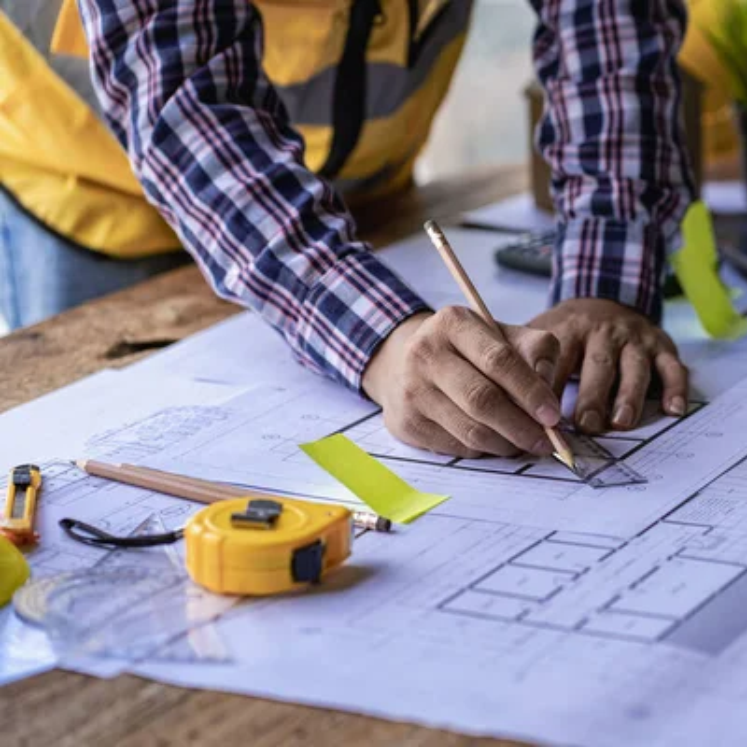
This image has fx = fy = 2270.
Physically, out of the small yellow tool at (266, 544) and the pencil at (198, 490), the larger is the pencil.
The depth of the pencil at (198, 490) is 1260 millimetres.
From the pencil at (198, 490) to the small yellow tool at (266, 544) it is 133 millimetres.
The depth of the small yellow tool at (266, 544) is 1139 millimetres.
